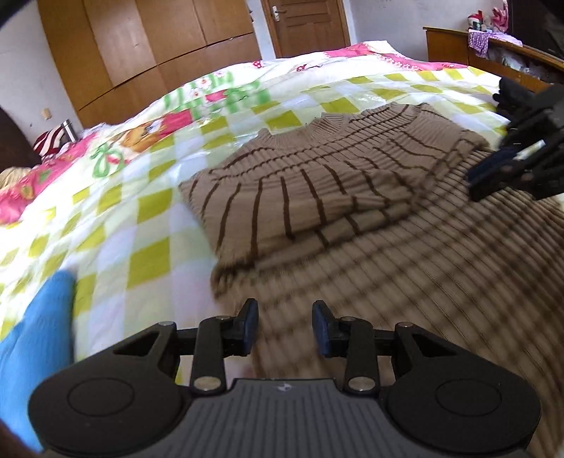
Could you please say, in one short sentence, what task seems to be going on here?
A garment laid out on a bed seems to be being folded.
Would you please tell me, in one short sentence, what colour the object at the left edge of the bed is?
The object at the left edge of the bed is blue.
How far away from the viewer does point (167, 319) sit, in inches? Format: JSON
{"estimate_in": 7.5}
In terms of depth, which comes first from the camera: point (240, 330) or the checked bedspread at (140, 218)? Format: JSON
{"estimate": "point (240, 330)"}
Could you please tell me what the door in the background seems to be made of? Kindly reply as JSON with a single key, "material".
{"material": "wood"}
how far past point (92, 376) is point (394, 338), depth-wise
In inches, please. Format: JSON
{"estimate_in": 1.5}
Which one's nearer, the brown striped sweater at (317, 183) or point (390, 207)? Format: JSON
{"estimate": "point (390, 207)"}
